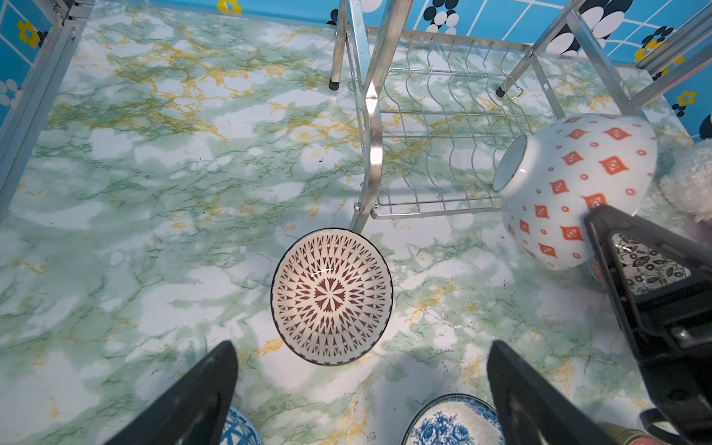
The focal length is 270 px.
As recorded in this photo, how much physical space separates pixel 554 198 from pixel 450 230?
0.20 m

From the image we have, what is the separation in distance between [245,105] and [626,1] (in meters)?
0.77

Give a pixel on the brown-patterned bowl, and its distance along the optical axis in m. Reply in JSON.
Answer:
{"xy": [330, 296], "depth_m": 0.301}

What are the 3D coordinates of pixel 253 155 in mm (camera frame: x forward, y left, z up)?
(354, 136, 85)

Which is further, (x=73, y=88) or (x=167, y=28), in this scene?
(x=167, y=28)

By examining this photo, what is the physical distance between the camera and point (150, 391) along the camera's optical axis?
0.844 feet

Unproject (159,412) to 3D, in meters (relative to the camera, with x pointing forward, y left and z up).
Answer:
(0.067, 0.046, -0.041)

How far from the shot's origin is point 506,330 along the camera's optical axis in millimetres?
342

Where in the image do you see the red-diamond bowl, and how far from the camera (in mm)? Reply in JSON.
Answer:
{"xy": [577, 184], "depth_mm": 168}

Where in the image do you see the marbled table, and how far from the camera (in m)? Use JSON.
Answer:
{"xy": [146, 184], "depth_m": 0.315}

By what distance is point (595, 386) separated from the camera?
34.1 cm

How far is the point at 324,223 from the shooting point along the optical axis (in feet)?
1.12

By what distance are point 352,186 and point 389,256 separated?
0.10 metres

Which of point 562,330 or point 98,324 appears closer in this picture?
point 98,324

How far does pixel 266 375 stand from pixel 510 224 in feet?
0.85

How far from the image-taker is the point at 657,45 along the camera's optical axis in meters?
0.62

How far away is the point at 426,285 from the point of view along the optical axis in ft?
1.12

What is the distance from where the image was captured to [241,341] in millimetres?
283

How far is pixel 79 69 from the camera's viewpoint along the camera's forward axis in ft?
1.14

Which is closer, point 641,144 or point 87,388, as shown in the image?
point 641,144
